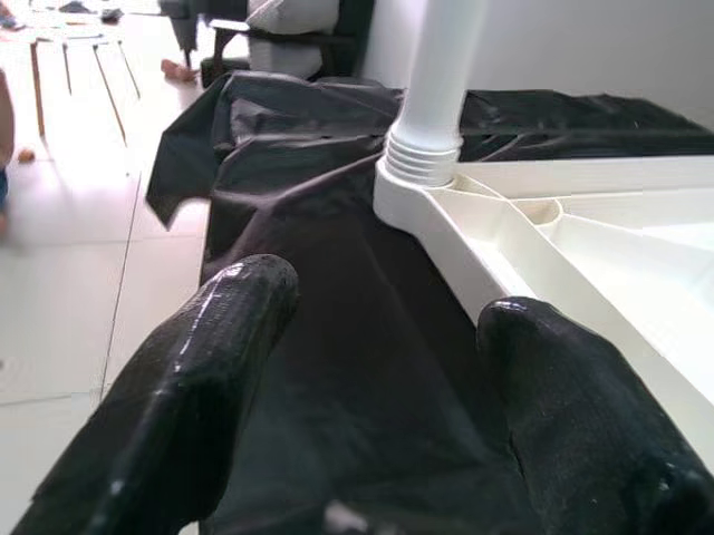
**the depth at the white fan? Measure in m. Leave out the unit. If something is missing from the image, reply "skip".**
skip

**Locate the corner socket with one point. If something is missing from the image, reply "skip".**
404,201

